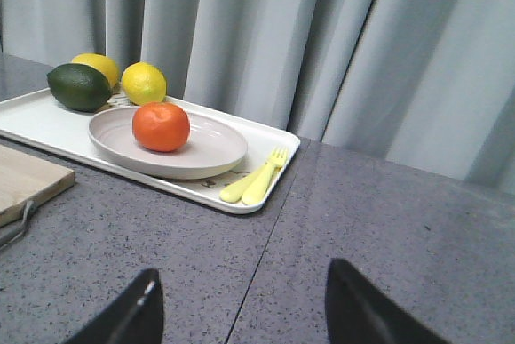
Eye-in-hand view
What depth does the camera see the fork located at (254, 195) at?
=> 48.7 cm or so.
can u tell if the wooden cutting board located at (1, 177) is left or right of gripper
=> I'd say left.
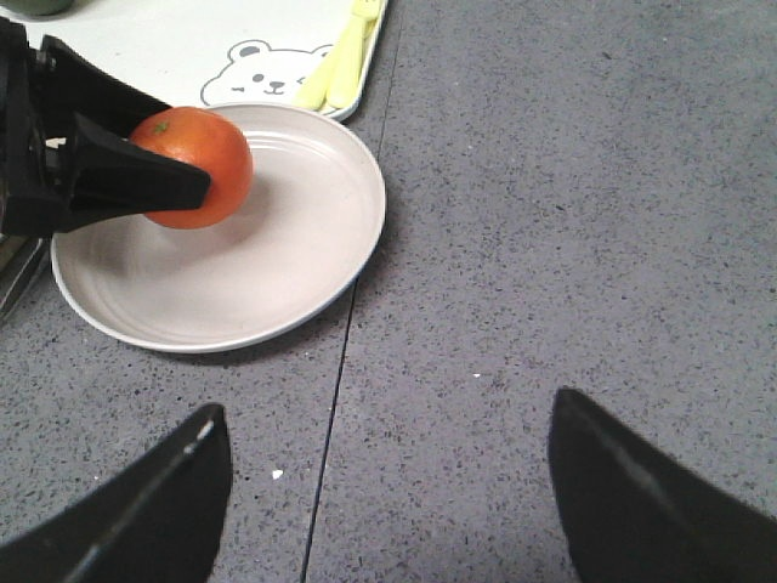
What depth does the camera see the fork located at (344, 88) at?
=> 45.1 cm or so.
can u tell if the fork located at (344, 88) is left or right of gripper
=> I'd say left.
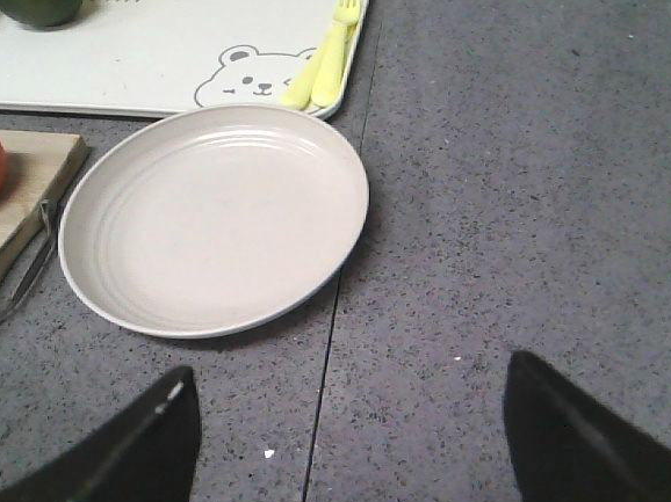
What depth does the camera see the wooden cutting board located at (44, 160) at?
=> 42.4 cm or so.
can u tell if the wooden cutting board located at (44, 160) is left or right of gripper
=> I'd say left.
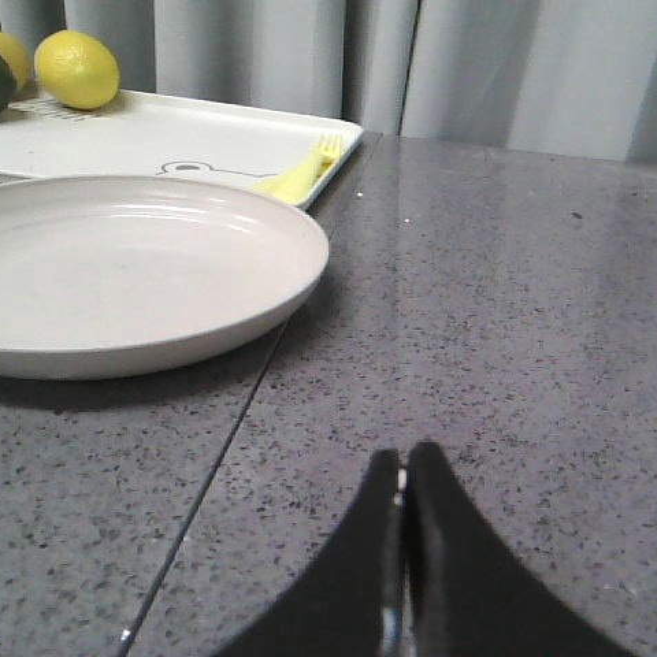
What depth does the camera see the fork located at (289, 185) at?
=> 45.9 cm or so.
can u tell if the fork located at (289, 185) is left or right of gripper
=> I'd say left.
